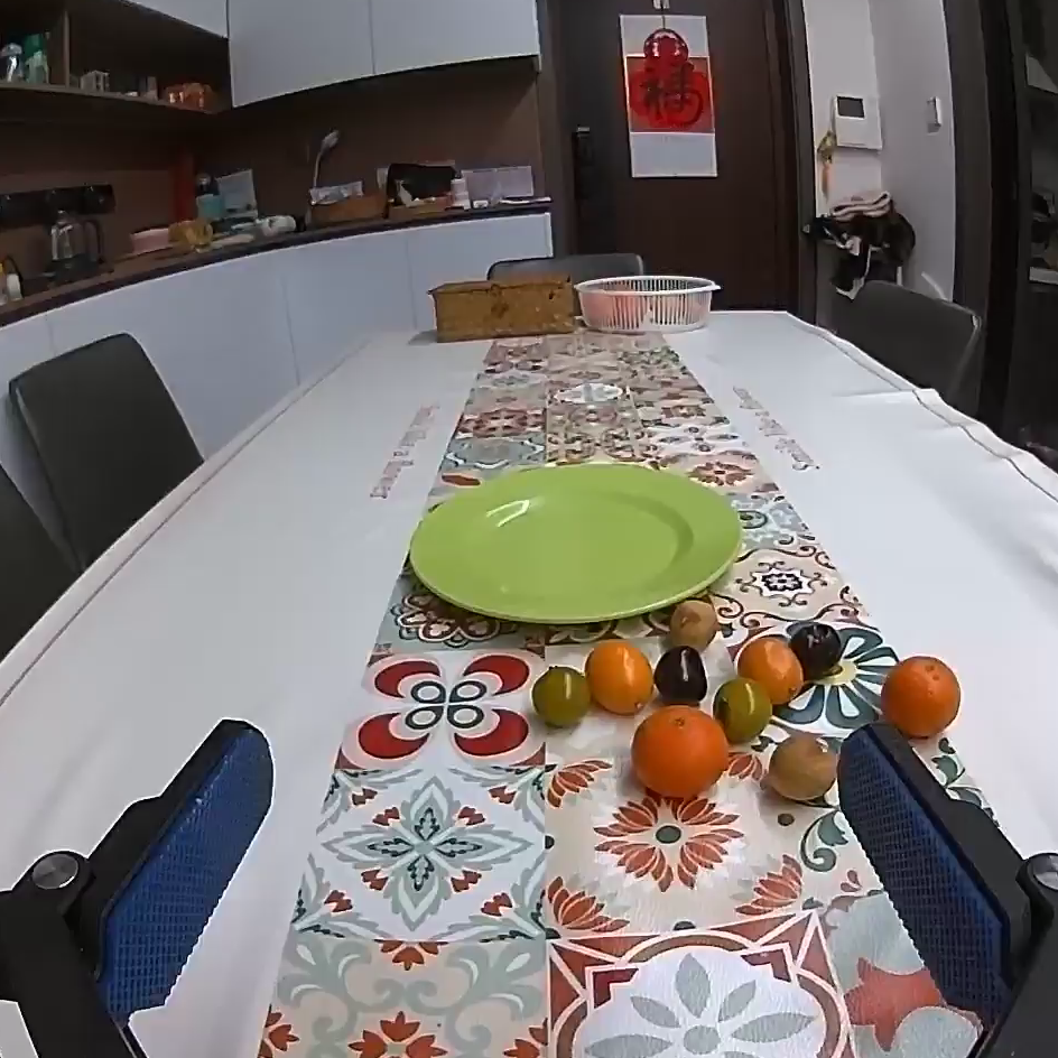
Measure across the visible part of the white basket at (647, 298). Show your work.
True span ≈ 23.7 cm
Edges: (579, 304), (711, 304)
Span in pixels = 711 - 579 = 132 px
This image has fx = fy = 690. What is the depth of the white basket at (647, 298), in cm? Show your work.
Depth = focal length * true span / span in pixels = 690 * 23.7 / 132 = 123.9 cm
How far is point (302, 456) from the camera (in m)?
0.707
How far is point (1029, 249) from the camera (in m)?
1.640
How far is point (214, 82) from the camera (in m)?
1.785
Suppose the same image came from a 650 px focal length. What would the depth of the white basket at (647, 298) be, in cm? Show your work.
Depth = focal length * true span / span in pixels = 650 * 23.7 / 132 = 116.7 cm
